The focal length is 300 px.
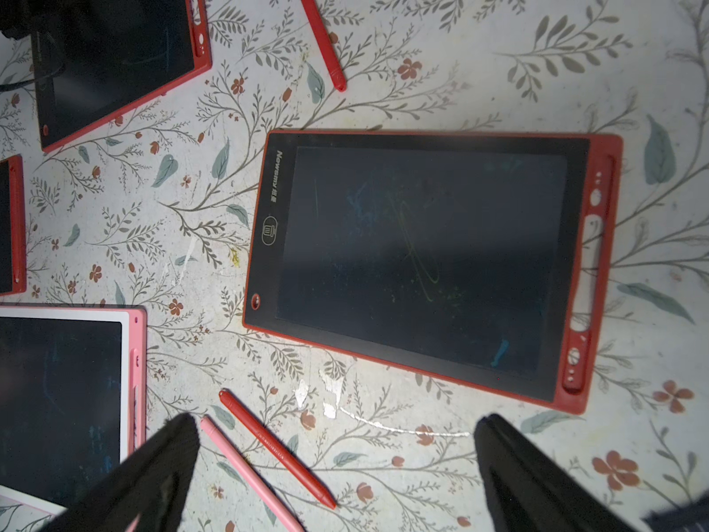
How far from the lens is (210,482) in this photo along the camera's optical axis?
0.774 feet

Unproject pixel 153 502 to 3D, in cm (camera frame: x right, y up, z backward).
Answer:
(-5.2, -5.7, -7.6)

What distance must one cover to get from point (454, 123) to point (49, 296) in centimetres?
40.9

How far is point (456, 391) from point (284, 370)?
120 millimetres

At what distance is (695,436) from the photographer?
0.159m

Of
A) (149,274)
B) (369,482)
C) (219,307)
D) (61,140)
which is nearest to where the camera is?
(369,482)

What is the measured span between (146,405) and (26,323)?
0.573 feet

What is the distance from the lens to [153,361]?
0.837 ft

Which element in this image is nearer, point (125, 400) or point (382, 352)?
point (382, 352)

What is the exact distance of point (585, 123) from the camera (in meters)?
0.174

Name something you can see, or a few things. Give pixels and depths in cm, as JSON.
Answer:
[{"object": "pink stylus", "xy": [246, 470], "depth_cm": 22.5}, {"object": "red tablet", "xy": [421, 257], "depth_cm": 19.4}, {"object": "pink tablet", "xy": [44, 404], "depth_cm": 28.6}, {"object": "loose red stylus", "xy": [277, 449], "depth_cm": 21.7}]

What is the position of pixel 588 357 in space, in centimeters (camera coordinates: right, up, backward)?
(12.7, -4.6, -16.9)

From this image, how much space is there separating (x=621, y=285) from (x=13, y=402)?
535 millimetres

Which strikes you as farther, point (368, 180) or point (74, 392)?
point (74, 392)

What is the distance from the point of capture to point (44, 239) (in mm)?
299

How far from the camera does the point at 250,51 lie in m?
0.236

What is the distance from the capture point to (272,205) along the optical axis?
0.222 metres

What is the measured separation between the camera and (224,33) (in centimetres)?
24.4
